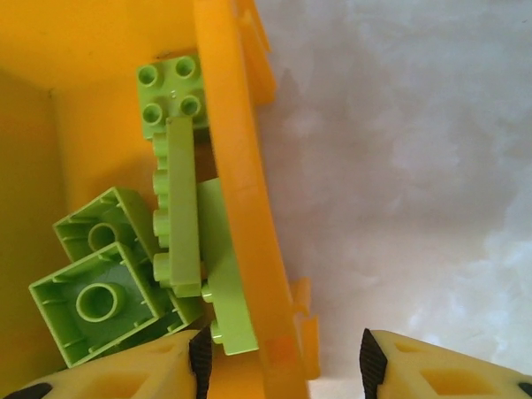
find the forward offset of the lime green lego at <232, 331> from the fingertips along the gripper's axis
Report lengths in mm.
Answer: 26 mm
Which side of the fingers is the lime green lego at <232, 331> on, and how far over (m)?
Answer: Left 0.019 m
